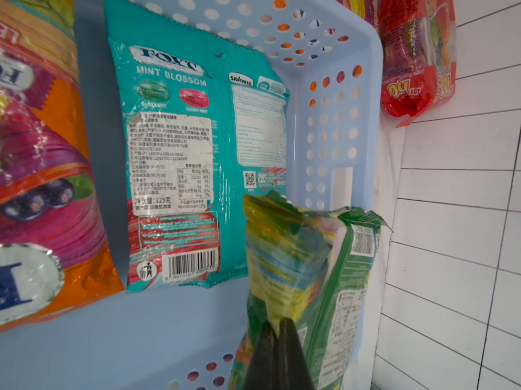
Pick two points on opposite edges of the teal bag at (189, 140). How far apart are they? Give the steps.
True size ≈ 11.9 cm
Opposite edges: (127, 146), (285, 133)
Size in pixels = sqrt((285 - 127)^2 + (146 - 133)^2) = 159 px
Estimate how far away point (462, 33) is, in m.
0.366
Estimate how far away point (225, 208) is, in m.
0.163
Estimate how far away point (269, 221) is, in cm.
8.9
